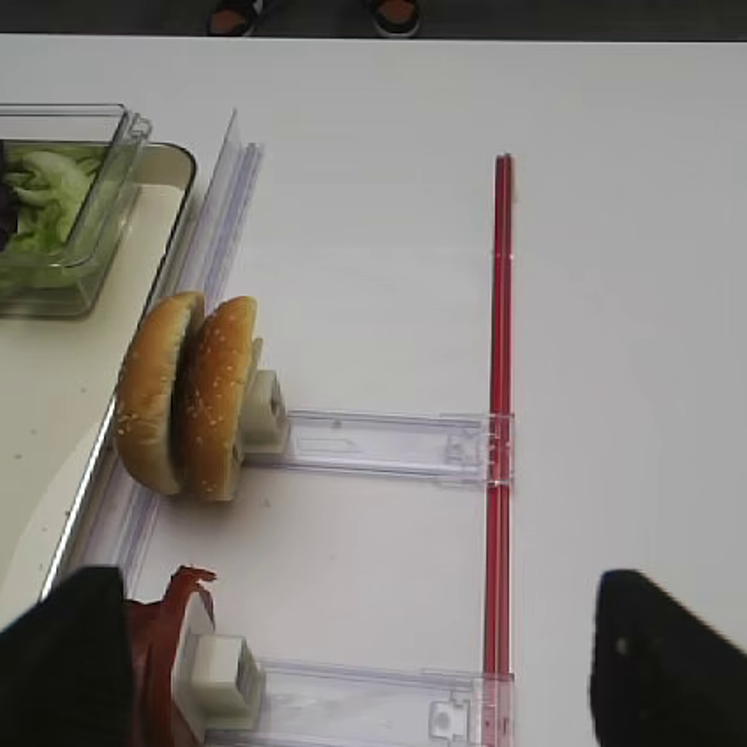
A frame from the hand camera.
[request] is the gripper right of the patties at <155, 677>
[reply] Yes
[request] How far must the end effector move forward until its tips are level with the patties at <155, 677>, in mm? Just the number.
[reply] 138
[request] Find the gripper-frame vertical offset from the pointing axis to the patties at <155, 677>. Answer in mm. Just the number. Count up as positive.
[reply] -121
